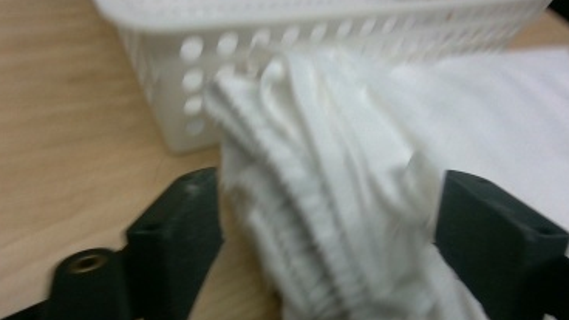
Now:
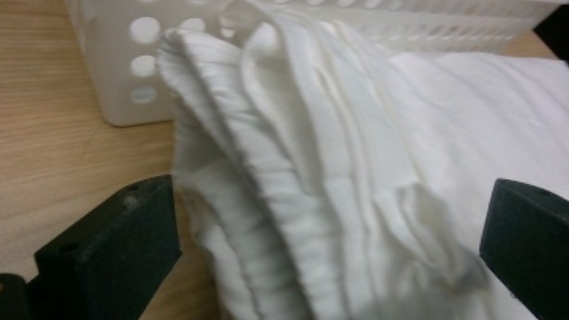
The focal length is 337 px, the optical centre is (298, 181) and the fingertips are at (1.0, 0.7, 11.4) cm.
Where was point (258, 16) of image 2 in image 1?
[271, 56]
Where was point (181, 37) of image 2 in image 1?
[219, 81]
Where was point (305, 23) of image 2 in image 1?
[307, 54]
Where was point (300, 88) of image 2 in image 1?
[299, 103]
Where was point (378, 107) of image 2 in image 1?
[366, 110]
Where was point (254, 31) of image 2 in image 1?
[266, 67]
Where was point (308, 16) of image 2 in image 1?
[311, 48]
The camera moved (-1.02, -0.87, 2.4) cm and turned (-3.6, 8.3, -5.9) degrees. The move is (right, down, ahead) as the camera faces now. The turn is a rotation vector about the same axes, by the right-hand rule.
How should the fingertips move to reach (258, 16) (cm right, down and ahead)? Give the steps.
Match in image 1: (271, 56)
Lens distortion: small
Corrected for the turn = (271, 56) rotated by (3.6, -8.3, 5.9) degrees = (235, 24)
Disparity in x = 235 - 258 = -23 px
Pixels from centre = 235 - 298 = -63 px
Depth = (focal length · move right - pixels from centre · move ahead) / disparity = (337 · (-1.02) - (-63) · 2.4) / (-23) = (-343.74 - (-151.2)) / (-23) = -192.54 / (-23) = 8.4 cm
Right of the camera = (x - centre x) · depth / focal length = (258 - 298) · 8.4 / 337 = -1.0 cm
Down from the camera = (y - centre y) · depth / focal length = (16 - 181) · 8.4 / 337 = -4.1 cm
From the fingertips = (right, down, depth) - fingertips = (-1.0, -4.1, 8.4) - (1.0, 0.7, 11.4) = (-2.0, -4.8, -3.0) cm
Would the fingertips close on that exact spot? no
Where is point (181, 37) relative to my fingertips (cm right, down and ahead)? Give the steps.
Match in image 1: (219, 81)
Lens distortion: small
Corrected for the turn = (219, 81) rotated by (3.6, -8.3, 5.9) degrees = (176, 42)
Disparity in x = 176 - 181 = -5 px, too small to triangulate
Estimated depth ≈ 8.4 cm
Right of the camera = (x - centre x) · depth / focal length = (181 - 298) · 8.4 / 337 = -2.9 cm
Down from the camera = (y - centre y) · depth / focal length = (37 - 181) · 8.4 / 337 = -3.6 cm
From the fingertips = (right, down, depth) - fingertips = (-2.9, -3.6, 8.4) - (1.0, 0.7, 11.4) = (-3.9, -4.3, -3.0) cm
Would the fingertips close on that exact spot? no
